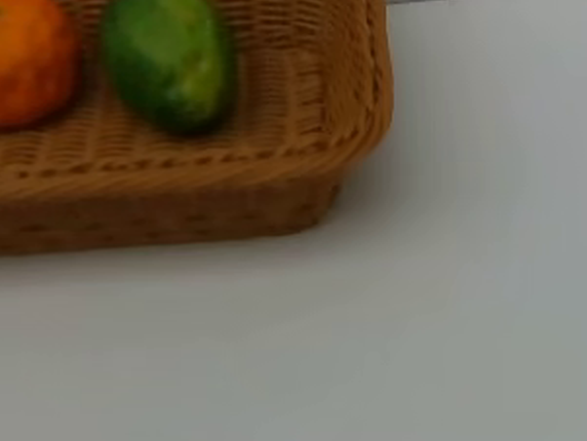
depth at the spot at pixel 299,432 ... 45.3 centimeters
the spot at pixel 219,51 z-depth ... 57.9 centimeters
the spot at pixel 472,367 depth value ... 46.9 centimeters
